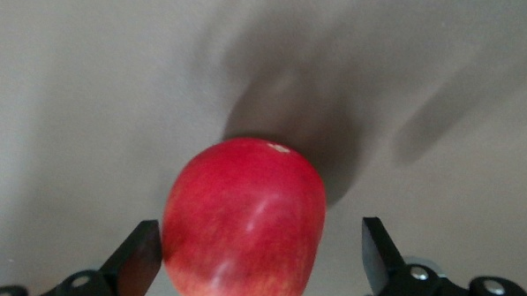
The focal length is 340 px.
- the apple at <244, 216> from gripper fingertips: 4.0 cm
